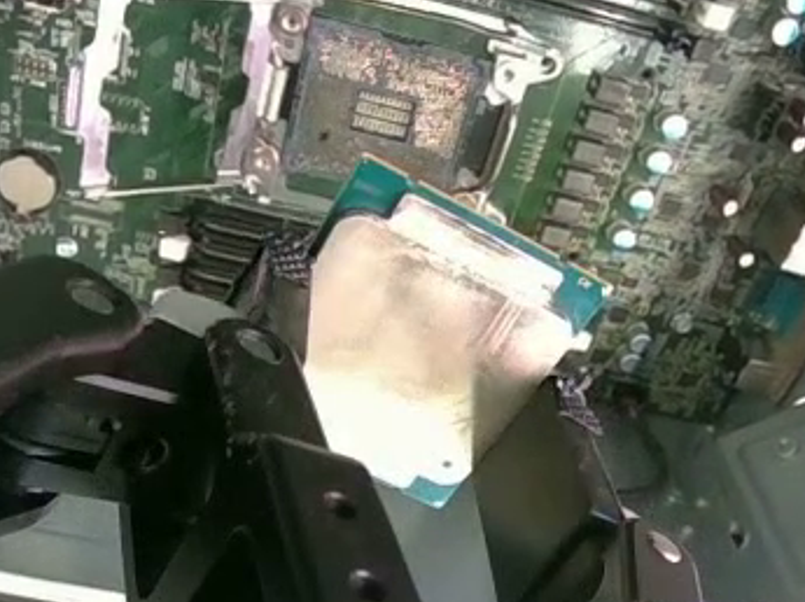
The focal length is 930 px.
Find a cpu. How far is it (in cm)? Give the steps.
Location: (425, 355)
Edges: (310, 273), (523, 400)
Apparent size = sqrt((523 - 310)**2 + (400 - 273)**2) = 248 px
Actual size ~ 4.1 cm
Distance from the camera = focal length * actual size / apparent size = 930 * 4.1 / 248 = 15.4 cm
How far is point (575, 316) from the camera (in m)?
0.143
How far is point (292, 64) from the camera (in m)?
0.291
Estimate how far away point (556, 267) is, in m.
0.141
